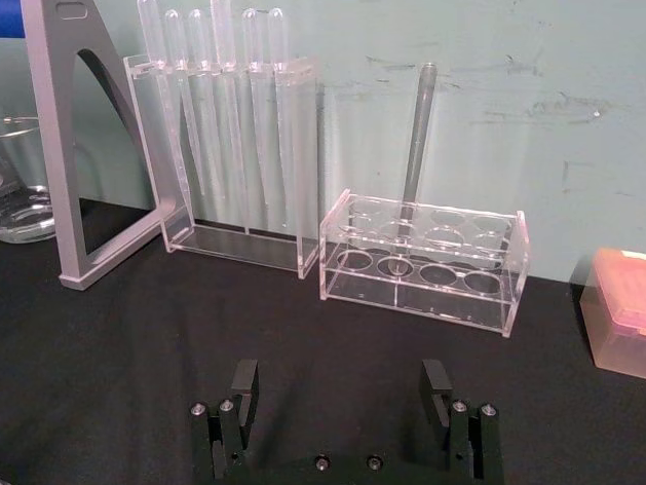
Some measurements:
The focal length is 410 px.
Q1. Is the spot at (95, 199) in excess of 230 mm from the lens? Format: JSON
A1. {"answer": true}

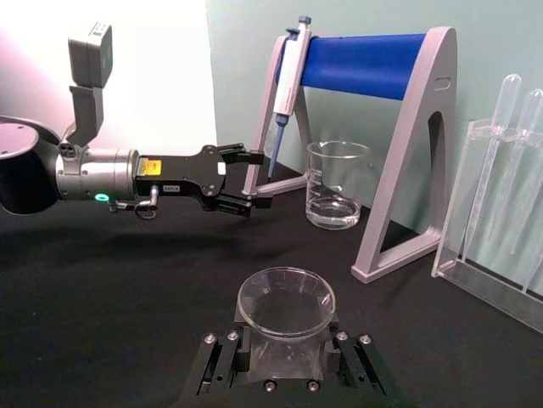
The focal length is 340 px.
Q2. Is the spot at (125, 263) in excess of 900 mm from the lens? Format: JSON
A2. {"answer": false}

